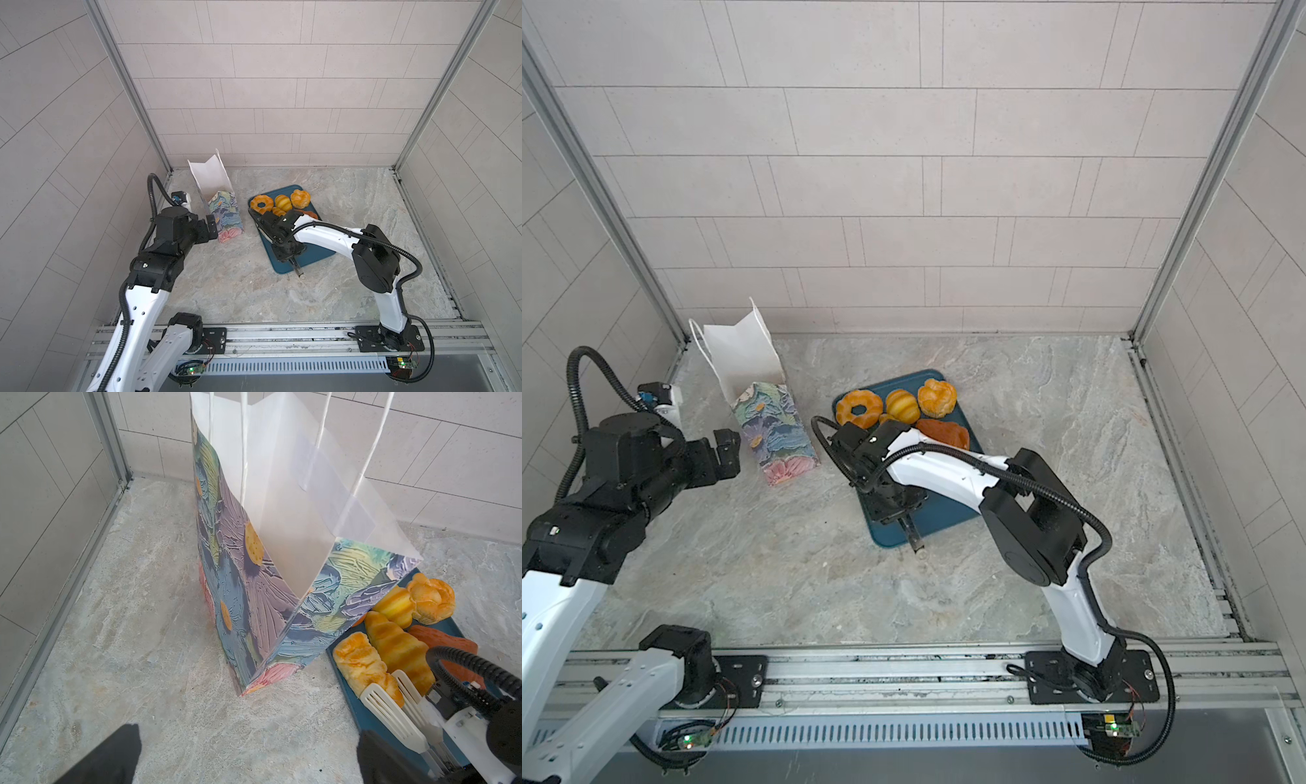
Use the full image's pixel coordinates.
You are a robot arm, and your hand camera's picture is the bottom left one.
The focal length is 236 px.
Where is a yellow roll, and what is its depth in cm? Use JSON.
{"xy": [362, 668], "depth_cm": 35.1}
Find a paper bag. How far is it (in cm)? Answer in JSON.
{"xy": [252, 595], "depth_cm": 18.2}
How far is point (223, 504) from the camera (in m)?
0.19
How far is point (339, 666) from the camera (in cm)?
37.3
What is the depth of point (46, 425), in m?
0.37
